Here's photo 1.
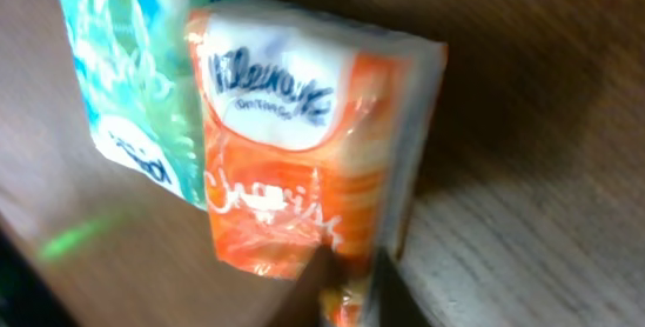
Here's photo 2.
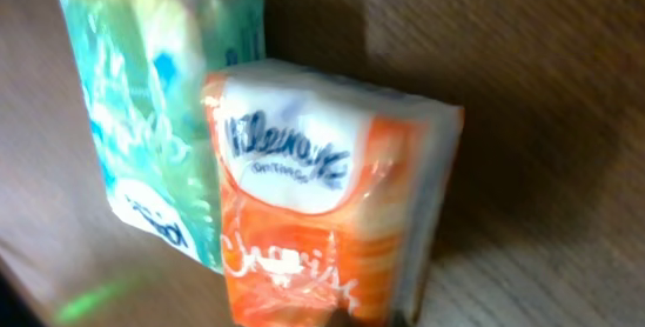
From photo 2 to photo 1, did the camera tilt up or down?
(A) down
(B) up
(A)
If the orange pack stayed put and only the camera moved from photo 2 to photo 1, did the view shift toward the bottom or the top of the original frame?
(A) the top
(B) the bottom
(B)
